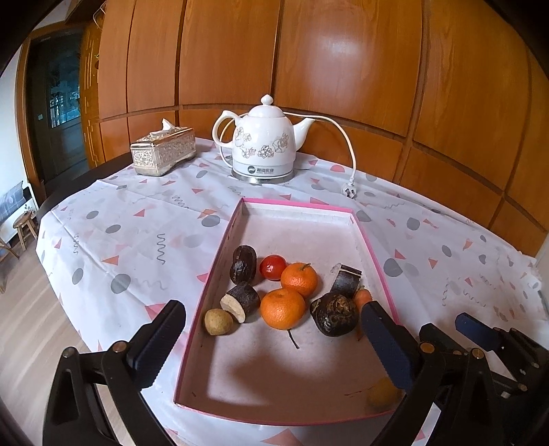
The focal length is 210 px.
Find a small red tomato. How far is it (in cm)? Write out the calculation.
Position in the image: (272, 266)
Opposite edges: (266, 279), (278, 254)
Size in pixels = √((278 − 266)² + (279 − 254)²) = 28 px
True size ≈ 3.0 cm
Distance from the camera = focal length × true size ÷ size in pixels = 210 × 3.0 ÷ 28 = 22.5 cm
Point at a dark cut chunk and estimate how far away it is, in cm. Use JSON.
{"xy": [240, 301], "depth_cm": 17.6}
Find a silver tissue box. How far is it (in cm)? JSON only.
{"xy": [163, 150], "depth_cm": 44.9}
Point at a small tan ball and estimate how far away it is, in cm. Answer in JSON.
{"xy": [217, 321], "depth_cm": 16.7}
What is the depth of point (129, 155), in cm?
63.2
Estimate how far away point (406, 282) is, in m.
0.237
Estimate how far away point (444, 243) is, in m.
0.345
